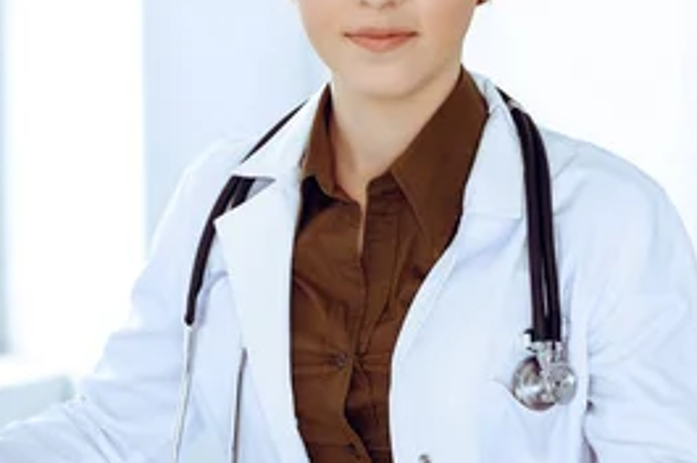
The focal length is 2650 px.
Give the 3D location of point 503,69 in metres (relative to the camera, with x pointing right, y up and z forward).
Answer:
(0.22, 0.23, 3.72)

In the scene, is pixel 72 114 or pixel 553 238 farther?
pixel 72 114

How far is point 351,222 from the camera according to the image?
2.26 meters

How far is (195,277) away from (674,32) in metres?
1.36

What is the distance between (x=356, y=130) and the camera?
89.7 inches

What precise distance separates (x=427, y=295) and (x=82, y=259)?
1664mm

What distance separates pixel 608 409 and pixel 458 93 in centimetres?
33

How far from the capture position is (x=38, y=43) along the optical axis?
3.76m

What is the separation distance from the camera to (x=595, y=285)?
2.13 meters

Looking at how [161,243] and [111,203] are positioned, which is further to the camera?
[111,203]

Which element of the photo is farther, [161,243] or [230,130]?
[230,130]

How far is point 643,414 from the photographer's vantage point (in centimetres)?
207

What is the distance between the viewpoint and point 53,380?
12.3ft

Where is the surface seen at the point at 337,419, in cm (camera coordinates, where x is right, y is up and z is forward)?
(-1, -16, 223)

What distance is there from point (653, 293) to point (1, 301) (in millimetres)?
1909

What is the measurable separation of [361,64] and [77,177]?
62.7 inches

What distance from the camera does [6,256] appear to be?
386cm

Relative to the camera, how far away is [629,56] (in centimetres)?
354

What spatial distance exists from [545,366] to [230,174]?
0.38 meters

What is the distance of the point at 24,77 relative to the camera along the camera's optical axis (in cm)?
379

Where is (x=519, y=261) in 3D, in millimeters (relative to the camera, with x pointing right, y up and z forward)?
(139, -25, 2152)
